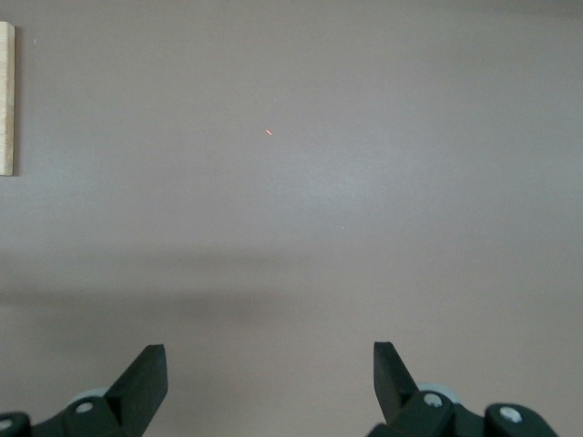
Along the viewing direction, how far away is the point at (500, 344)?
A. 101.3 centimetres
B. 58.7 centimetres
B.
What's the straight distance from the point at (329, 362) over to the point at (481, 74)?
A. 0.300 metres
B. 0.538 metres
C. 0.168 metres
B.
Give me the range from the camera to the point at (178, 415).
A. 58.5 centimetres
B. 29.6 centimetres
A.
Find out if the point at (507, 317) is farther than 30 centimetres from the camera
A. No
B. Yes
B.
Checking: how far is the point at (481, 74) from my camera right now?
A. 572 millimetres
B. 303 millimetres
A.
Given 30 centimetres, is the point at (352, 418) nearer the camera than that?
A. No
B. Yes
A.
